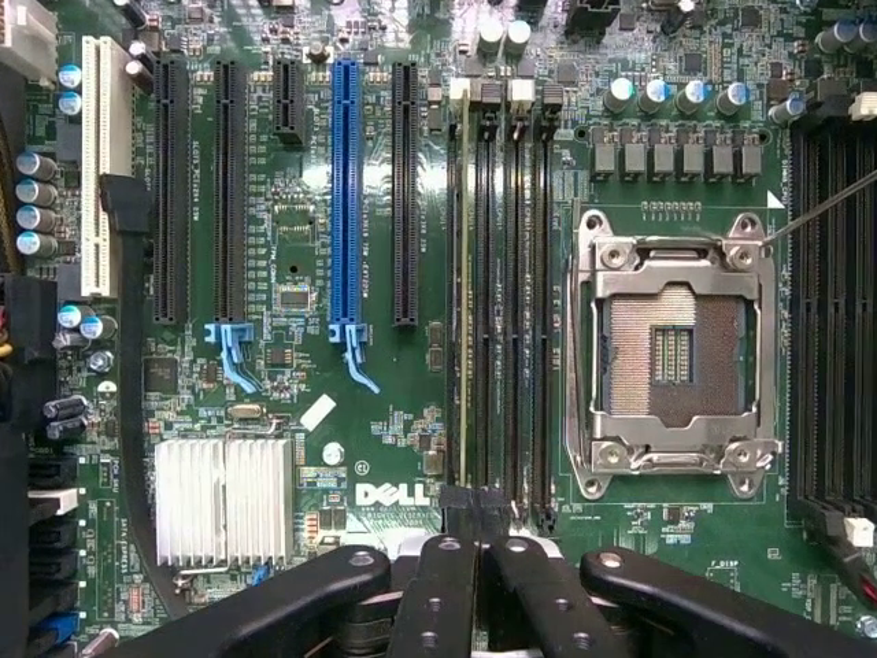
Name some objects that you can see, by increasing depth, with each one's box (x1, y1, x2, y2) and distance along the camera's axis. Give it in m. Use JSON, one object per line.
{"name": "black flat cable", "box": [99, 174, 189, 620], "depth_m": 0.170}
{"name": "silver metal heatsink", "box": [155, 439, 293, 568], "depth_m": 0.183}
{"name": "green computer motherboard", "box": [59, 0, 873, 640], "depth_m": 0.189}
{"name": "silver CPU socket", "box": [565, 210, 781, 499], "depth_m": 0.191}

